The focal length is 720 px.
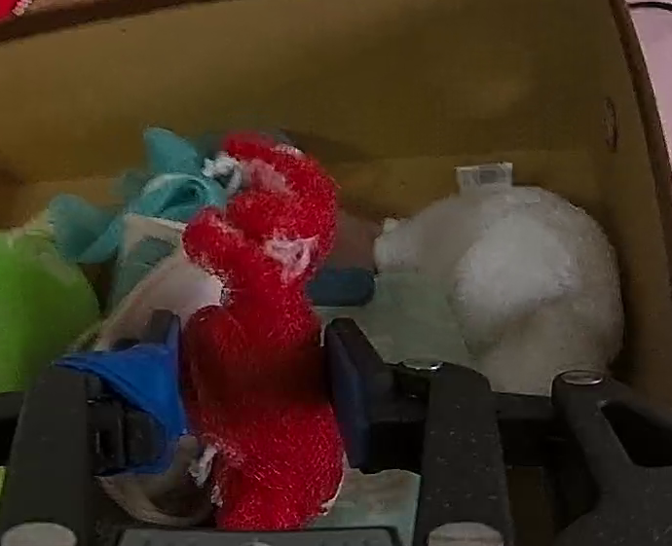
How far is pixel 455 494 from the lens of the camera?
69 mm

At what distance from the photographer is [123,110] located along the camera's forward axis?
301 millimetres

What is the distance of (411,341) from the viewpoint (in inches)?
8.43

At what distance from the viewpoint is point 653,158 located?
0.176 meters

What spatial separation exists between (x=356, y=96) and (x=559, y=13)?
88 millimetres

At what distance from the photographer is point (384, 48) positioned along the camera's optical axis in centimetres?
25.7

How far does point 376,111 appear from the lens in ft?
0.946

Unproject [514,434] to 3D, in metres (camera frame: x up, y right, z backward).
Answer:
(-0.021, 0.023, -0.091)

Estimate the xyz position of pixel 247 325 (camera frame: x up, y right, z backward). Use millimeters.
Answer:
(-9, -16, -129)

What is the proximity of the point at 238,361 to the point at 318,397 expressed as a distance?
0.052ft

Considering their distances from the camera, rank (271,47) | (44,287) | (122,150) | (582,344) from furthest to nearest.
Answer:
(122,150) → (271,47) → (44,287) → (582,344)

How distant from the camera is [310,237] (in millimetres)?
137

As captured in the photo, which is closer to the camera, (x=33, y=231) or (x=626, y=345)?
(x=626, y=345)

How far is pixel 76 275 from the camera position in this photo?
0.784 ft

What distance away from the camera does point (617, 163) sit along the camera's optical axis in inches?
8.92

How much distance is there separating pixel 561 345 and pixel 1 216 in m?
0.286

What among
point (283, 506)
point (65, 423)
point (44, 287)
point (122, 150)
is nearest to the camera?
point (65, 423)

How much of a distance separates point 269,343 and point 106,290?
0.439 ft

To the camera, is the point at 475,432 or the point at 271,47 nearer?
the point at 475,432

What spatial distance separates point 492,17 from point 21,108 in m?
0.211

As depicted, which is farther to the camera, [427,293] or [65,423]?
[427,293]

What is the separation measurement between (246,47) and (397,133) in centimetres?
7.5

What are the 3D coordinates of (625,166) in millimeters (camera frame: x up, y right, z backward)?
(31, 92, -215)
